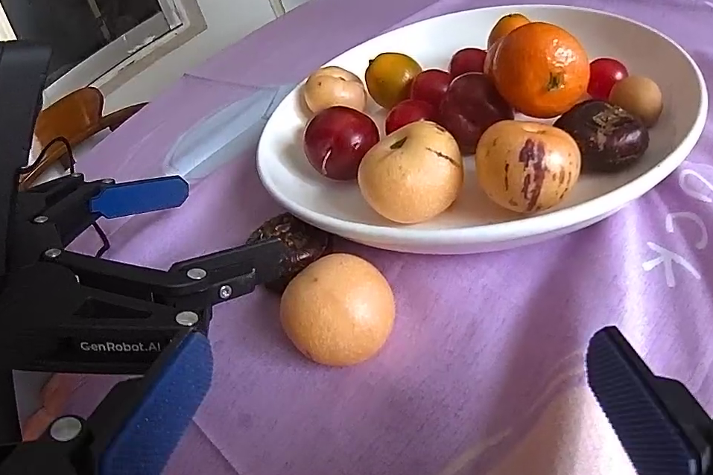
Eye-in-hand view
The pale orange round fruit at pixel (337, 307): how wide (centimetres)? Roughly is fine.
Roughly 4 centimetres.
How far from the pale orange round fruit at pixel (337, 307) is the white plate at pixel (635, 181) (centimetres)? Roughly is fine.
roughly 12 centimetres
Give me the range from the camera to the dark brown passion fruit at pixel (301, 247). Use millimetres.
It's roughly 207 millimetres from the lens.
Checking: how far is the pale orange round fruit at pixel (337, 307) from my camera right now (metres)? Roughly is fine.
Approximately 0.16 metres.
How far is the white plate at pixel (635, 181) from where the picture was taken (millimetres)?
Approximately 152 millimetres.
